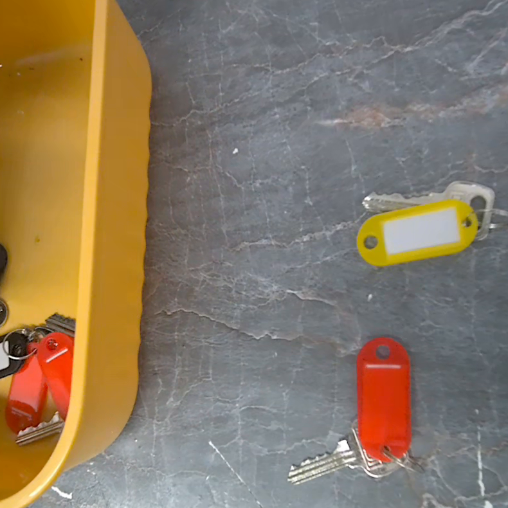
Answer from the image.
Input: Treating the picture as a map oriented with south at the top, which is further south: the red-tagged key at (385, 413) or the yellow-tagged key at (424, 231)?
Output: the yellow-tagged key
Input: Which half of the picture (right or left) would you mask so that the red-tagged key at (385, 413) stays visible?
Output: left
